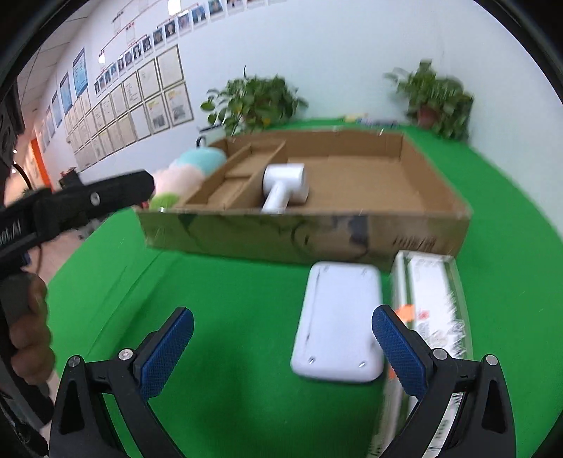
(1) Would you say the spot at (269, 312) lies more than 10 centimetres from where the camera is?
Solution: Yes
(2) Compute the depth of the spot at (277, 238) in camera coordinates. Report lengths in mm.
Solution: 218 millimetres
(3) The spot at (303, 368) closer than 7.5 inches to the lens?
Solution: Yes
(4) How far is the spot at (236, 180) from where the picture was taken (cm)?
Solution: 34.1 centimetres
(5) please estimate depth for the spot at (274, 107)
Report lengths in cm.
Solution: 87.3 centimetres
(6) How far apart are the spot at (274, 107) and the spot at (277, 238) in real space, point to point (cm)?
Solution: 91.5 centimetres
